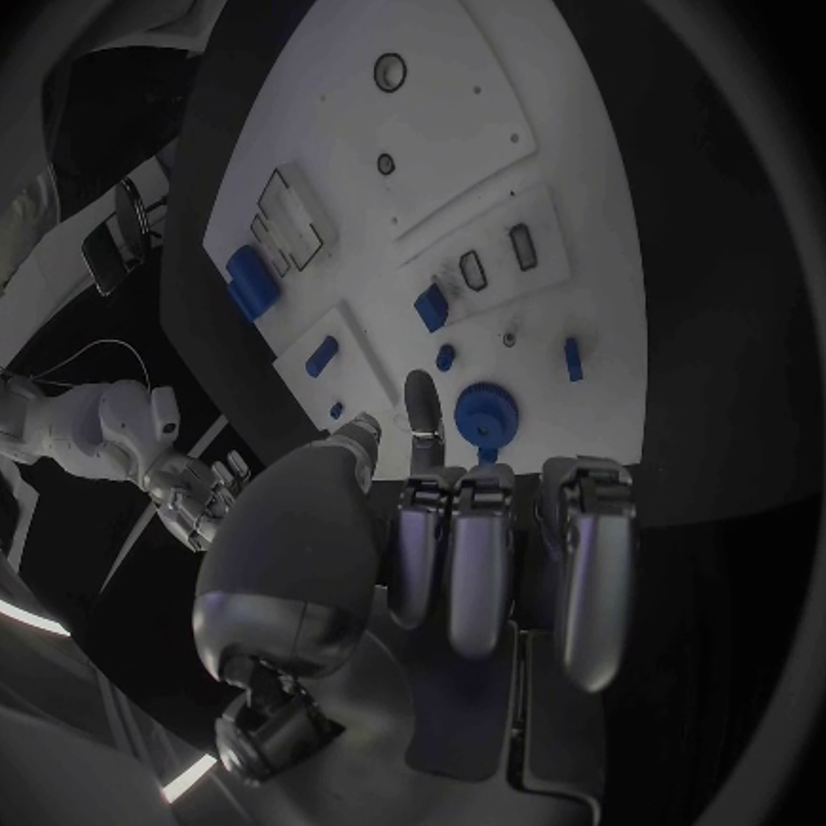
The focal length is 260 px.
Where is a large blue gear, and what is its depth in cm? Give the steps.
Pixel: (487, 416)
Edges: (464, 392), (511, 439)
Size in the image = sqrt((511 - 464)**2 + (439 - 392)**2) = 66 px
True size ~ 5.8 cm
Depth = focal length * true size / size in the image = 260 * 5.8 / 66 = 22.8 cm
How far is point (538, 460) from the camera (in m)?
0.240
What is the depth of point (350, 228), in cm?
18.4
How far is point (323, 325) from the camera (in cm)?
24.7
